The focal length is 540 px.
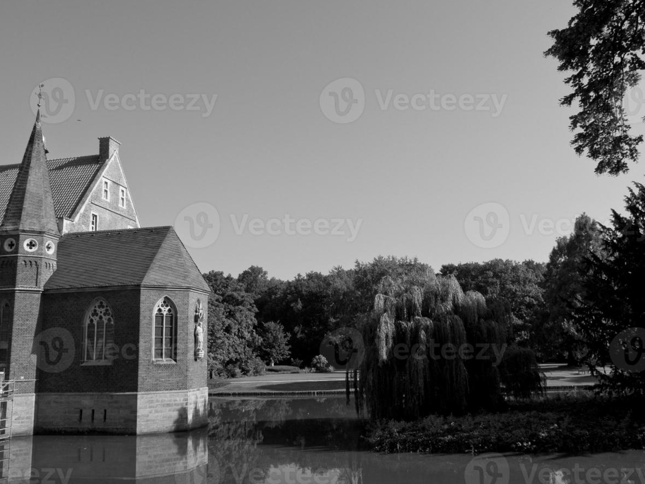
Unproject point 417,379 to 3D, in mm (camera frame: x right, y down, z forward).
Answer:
(3185, 4615, 18174)

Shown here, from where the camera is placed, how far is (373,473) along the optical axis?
14.6 m

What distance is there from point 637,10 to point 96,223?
26760 millimetres

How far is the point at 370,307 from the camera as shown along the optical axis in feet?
157

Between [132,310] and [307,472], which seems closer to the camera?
[307,472]

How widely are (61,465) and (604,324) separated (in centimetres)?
1848

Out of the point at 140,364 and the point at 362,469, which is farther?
the point at 140,364

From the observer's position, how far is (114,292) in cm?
2222

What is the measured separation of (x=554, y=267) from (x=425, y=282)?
114 ft

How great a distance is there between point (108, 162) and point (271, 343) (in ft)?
101

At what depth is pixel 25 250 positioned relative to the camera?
22641mm

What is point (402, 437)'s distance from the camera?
55.5 feet

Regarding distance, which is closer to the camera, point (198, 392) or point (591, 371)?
point (591, 371)

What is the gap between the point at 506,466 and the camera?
14.5 meters

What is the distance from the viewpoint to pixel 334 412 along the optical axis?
27.3 m

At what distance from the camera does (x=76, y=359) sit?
72.7ft

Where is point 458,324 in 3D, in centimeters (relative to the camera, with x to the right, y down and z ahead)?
(477, 288, 1881)

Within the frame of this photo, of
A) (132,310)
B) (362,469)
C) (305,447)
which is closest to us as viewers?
(362,469)

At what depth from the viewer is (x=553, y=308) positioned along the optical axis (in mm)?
44115

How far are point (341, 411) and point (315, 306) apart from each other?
41789 mm

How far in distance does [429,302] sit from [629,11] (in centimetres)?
1187

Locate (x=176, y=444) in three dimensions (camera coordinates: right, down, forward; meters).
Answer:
(-5.17, 7.17, 19.31)

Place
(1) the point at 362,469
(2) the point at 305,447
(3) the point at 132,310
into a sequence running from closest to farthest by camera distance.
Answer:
(1) the point at 362,469 < (2) the point at 305,447 < (3) the point at 132,310
